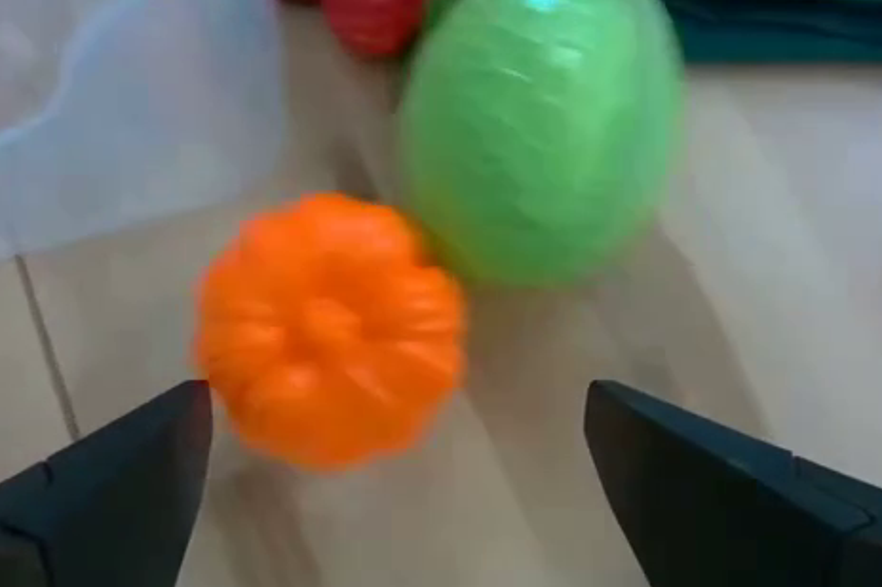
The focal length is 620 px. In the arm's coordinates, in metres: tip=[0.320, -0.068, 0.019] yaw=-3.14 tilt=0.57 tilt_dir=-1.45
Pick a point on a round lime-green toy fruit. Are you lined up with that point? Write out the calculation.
Round lime-green toy fruit: at (544, 88)
Spot straight below the gripper: (419, 408)
Gap right in the picture ≈ 0.022 m
Gap up in the picture ≈ 0.053 m
Picture right, in the arm's axes = (cos(yaw), sin(yaw)) = (cos(-3.14), sin(-3.14)) = (-1.000, -0.002)
Picture up, in the arm's axes = (-sin(yaw), cos(yaw)) = (0.002, -1.000)
Move = gap right · picture right + gap up · picture up = 0.022 · (-1.000, -0.002) + 0.053 · (0.002, -1.000) = (-0.022, -0.053) m
New position = tip + move = (0.320, -0.068) + (-0.022, -0.053) = (0.298, -0.121) m
Length of the move = √((-0.022)² + (-0.053)²) = 0.057 m
Lined up (within 0.02 m)? 0.057 ≥ 0.02, so no
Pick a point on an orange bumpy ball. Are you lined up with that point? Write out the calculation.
Orange bumpy ball: at (329, 335)
Spot straight below the gripper: (419, 408)
Gap right in the picture ≈ -0.015 m
Gap up in the picture ≈ 0.012 m
Picture right, in the arm's axes = (cos(yaw), sin(yaw)) = (cos(-3.14), sin(-3.14)) = (-1.000, -0.002)
Picture up, in the arm's axes = (-sin(yaw), cos(yaw)) = (0.002, -1.000)
Move = gap right · picture right + gap up · picture up = -0.015 · (-1.000, -0.002) + 0.012 · (0.002, -1.000) = (0.015, -0.012) m
New position = tip + move = (0.320, -0.068) + (0.015, -0.012) = (0.335, -0.080) m
Length of the move = √(0.015² + (-0.012)²) = 0.019 m
Lined up (within 0.02 m)? 0.019 < 0.02, so yes
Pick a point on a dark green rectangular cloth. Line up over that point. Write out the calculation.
Dark green rectangular cloth: at (755, 10)
Spot straight below the gripper: (419, 408)
Gap right in the picture ≈ 0.079 m
Gap up in the picture ≈ 0.090 m
Picture right, in the arm's axes = (cos(yaw), sin(yaw)) = (cos(-3.14), sin(-3.14)) = (-1.000, -0.002)
Picture up, in the arm's axes = (-sin(yaw), cos(yaw)) = (0.002, -1.000)
Move = gap right · picture right + gap up · picture up = 0.079 · (-1.000, -0.002) + 0.090 · (0.002, -1.000) = (-0.079, -0.090) m
New position = tip + move = (0.320, -0.068) + (-0.079, -0.090) = (0.241, -0.158) m
Length of the move = √((-0.079)² + (-0.090)²) = 0.120 m
Lined up before the move (within 0.02 m)? 0.120 ≥ 0.02, so no
